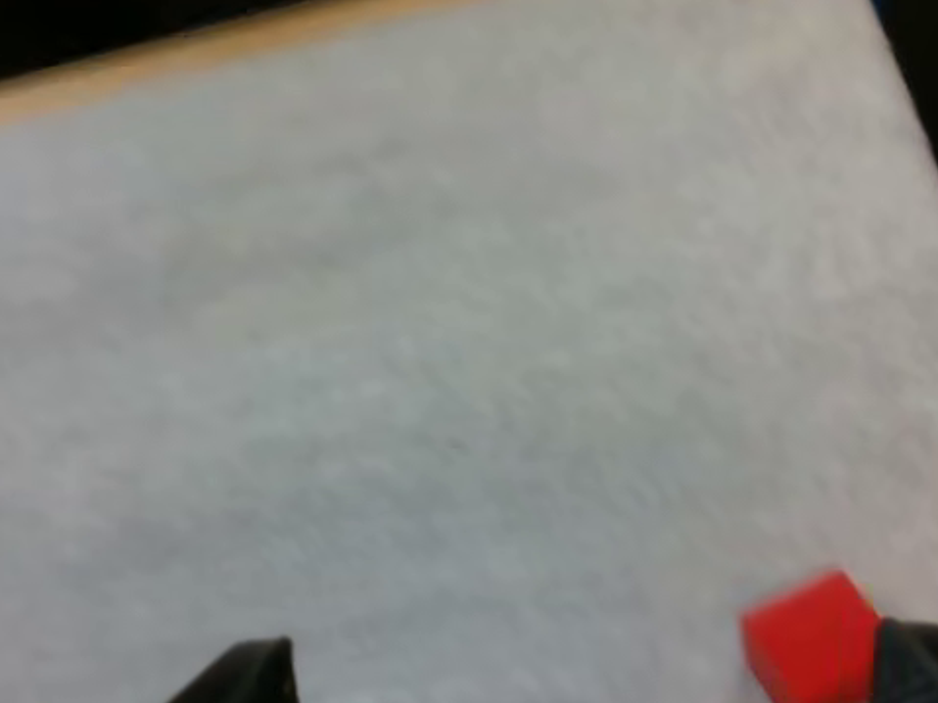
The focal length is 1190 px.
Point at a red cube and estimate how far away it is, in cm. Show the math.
Location: (809, 649)
Endpoints: (762, 684), (880, 618)
Size in the image = √((880 - 762)² + (684 - 618)²) = 135 px
True size ≈ 4.7 cm
Depth = focal length · true size / size in the image = 1190 · 4.7 / 135 = 41.4 cm
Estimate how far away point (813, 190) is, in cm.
56.4
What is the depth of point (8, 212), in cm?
70.2
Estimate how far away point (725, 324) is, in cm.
53.1
